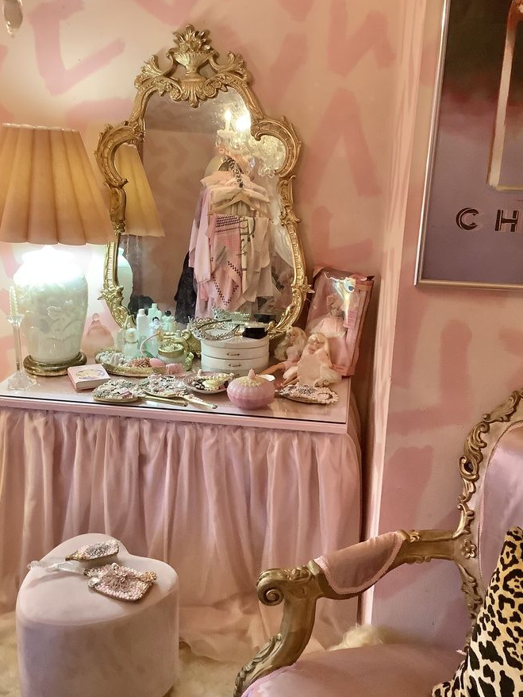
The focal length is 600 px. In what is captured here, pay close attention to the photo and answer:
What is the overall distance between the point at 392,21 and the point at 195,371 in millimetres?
1226

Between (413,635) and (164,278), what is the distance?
4.27ft

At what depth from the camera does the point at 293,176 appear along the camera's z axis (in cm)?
190

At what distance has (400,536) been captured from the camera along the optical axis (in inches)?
48.3

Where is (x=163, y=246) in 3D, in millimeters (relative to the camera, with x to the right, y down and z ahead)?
(-329, -345, 2012)

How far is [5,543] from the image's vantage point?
1.83m

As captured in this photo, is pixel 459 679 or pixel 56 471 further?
pixel 56 471

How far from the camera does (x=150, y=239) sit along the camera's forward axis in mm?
2018

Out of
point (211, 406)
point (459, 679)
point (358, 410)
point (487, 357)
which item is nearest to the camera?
point (459, 679)

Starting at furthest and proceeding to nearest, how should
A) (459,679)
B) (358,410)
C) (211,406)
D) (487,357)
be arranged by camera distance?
1. (358,410)
2. (211,406)
3. (487,357)
4. (459,679)

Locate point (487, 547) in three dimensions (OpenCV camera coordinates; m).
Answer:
(0.45, 0.39, 1.19)

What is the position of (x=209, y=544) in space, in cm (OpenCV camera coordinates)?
(-15, 56, 174)

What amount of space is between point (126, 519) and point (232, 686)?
1.76ft

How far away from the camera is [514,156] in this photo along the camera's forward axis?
1134 millimetres

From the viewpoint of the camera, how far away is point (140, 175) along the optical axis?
1.98 metres

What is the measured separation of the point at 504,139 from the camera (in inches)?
44.4

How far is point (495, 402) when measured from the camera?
1299mm

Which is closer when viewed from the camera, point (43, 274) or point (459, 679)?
point (459, 679)

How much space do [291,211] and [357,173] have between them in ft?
0.79

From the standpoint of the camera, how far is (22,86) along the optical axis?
1.94 m

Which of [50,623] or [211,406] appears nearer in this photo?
[50,623]

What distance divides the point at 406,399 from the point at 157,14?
4.70 feet

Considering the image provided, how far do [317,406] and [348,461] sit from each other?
6.8 inches
